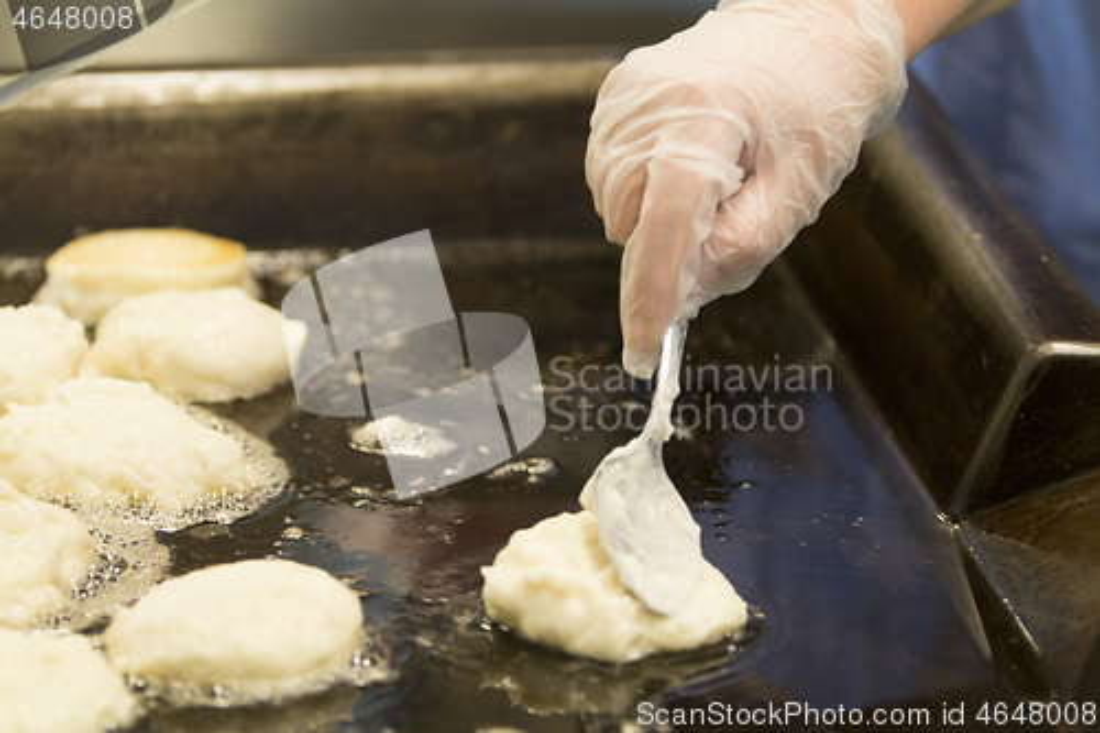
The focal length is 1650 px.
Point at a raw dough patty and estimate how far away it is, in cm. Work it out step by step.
Pixel: (595, 597)
Edges: (482, 569), (738, 630)
Apparent size = √((738 − 482)² + (630 − 569)²) = 263 px
Actual size ≈ 9.3 cm
Depth = focal length × actual size ÷ apparent size = 1650 × 9.3 ÷ 263 = 58.3 cm
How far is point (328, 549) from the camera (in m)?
0.638
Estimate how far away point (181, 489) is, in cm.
65.9
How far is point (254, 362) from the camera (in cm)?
75.0
